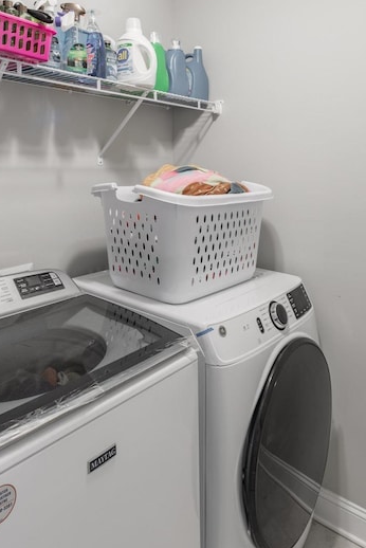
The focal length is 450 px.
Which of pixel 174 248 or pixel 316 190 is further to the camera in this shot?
pixel 316 190

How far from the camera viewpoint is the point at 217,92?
7.35ft

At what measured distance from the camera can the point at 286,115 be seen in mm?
2030

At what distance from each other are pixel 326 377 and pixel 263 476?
0.53m

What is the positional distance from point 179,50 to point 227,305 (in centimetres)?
124

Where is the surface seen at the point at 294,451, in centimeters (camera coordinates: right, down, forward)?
(39, 62, 153)

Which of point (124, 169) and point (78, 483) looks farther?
point (124, 169)

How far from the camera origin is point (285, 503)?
4.88 ft

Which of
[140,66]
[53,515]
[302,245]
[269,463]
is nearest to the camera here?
[53,515]

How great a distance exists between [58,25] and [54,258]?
0.83 m

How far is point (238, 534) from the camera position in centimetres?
131

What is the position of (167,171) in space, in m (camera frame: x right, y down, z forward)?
(-0.06, -0.35, 1.59)

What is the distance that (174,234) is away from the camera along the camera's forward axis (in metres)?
1.40

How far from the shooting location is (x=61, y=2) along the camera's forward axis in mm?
1796

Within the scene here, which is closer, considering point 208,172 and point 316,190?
point 208,172

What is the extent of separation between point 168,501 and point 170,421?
21 cm

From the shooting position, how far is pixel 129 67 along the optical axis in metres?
1.71

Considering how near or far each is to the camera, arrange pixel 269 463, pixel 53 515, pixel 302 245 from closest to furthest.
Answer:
pixel 53 515
pixel 269 463
pixel 302 245

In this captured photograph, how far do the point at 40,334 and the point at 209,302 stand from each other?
0.55m

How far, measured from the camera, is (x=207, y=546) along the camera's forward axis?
4.31ft

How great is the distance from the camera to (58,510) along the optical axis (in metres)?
0.82

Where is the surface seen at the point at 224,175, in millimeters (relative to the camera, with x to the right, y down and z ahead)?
(202, -478, 2250)

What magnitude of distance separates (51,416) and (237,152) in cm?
168
